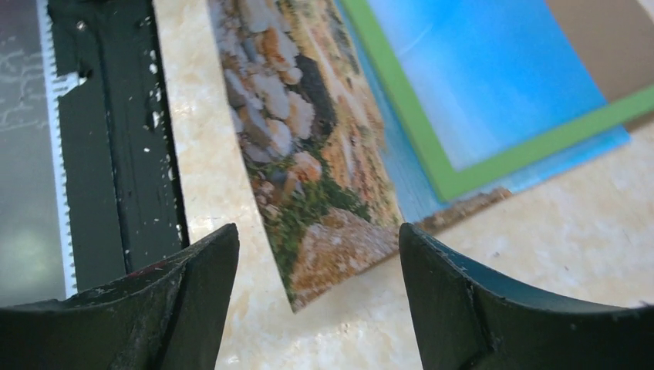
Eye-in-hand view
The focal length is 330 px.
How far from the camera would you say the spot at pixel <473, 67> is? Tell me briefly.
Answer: It's 0.355 metres away.
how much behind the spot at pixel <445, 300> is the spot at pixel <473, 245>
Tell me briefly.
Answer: I'd say 0.239 metres.
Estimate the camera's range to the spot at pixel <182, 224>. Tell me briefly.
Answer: I'd say 0.350 metres.
